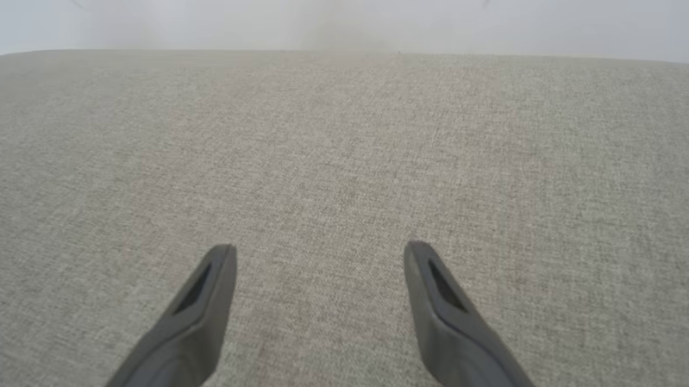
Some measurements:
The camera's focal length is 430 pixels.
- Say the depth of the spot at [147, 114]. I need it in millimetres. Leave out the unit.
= 244
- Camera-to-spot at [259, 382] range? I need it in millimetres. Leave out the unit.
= 109
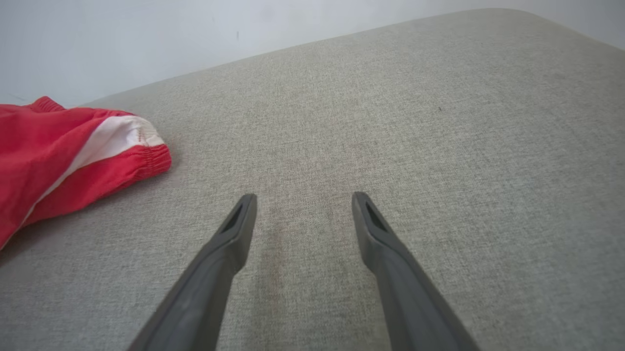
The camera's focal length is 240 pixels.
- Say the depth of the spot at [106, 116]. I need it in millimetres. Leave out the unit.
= 140
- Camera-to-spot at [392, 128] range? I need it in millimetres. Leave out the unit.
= 160
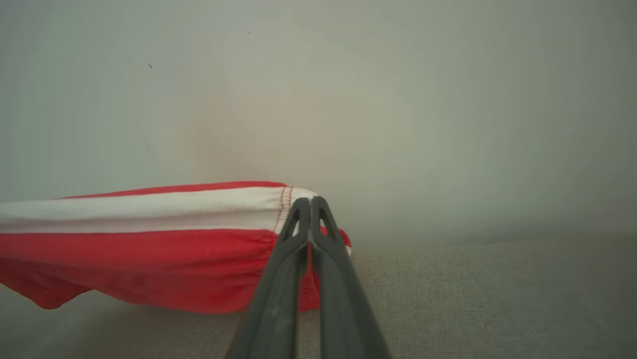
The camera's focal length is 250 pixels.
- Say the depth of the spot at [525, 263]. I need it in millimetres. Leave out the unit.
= 176
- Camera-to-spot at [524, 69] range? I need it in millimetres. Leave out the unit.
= 253
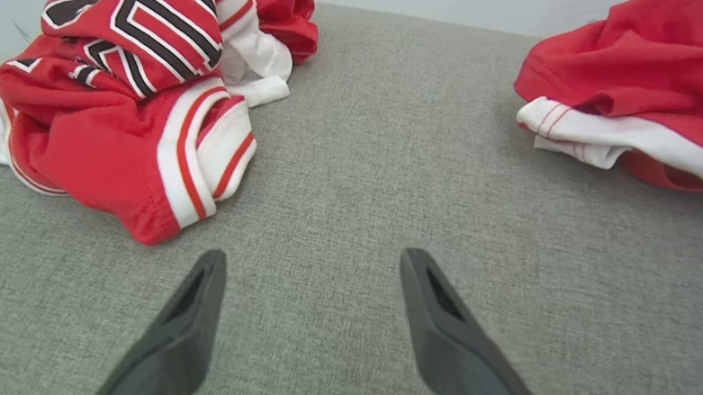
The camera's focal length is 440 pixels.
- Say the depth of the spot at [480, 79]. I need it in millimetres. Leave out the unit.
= 299
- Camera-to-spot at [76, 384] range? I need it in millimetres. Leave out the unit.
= 131
